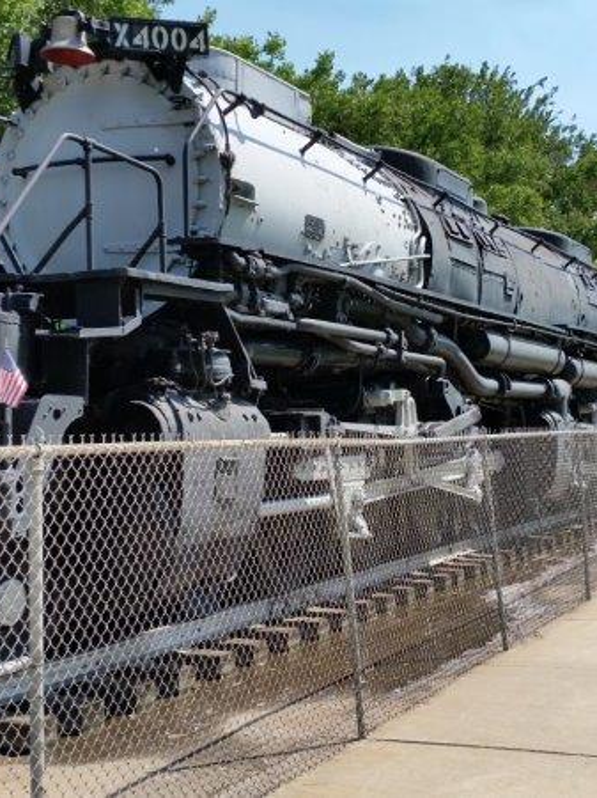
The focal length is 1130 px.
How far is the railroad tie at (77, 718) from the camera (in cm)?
537.5
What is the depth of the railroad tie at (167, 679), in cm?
608.6
